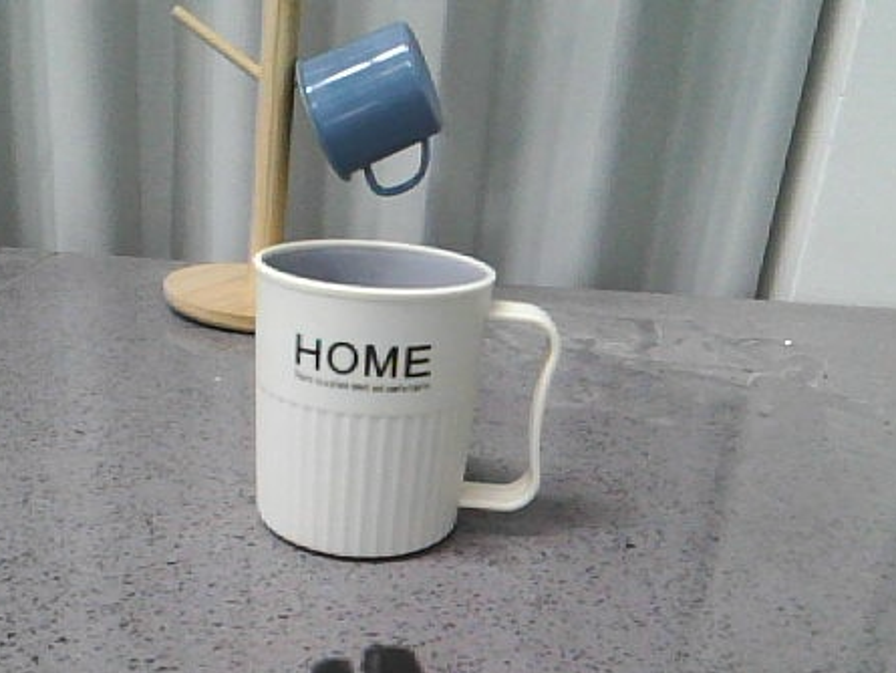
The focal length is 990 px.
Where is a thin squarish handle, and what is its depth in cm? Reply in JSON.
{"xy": [514, 494], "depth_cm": 36.7}
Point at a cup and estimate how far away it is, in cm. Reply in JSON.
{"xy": [371, 327], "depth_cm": 30.8}
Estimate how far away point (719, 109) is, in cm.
73.1
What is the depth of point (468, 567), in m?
0.35
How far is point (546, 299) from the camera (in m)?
0.73
